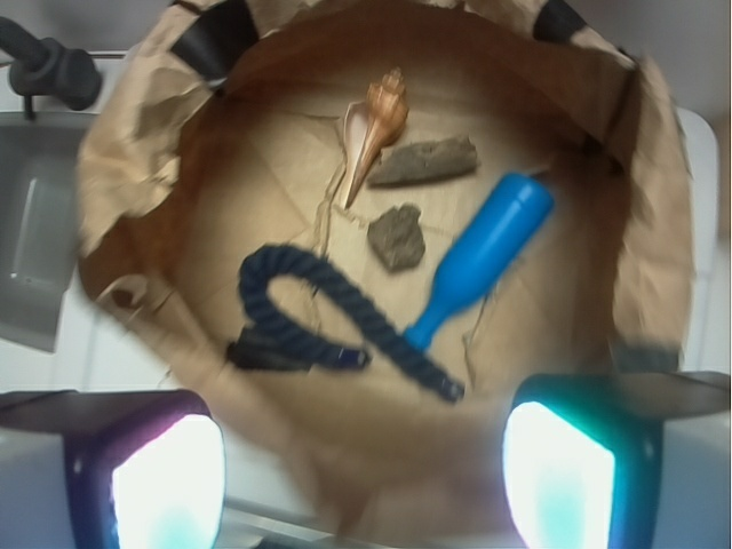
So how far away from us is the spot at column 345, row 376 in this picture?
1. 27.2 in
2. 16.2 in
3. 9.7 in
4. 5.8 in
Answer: 3. 9.7 in
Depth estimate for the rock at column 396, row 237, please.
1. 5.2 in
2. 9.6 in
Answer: 2. 9.6 in
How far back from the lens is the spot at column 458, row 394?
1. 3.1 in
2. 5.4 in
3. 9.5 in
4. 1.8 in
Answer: 3. 9.5 in
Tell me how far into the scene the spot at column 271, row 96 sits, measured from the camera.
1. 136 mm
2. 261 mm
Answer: 2. 261 mm
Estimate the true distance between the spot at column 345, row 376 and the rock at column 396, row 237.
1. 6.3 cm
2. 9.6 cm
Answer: 2. 9.6 cm
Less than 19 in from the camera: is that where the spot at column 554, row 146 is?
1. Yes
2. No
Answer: 1. Yes
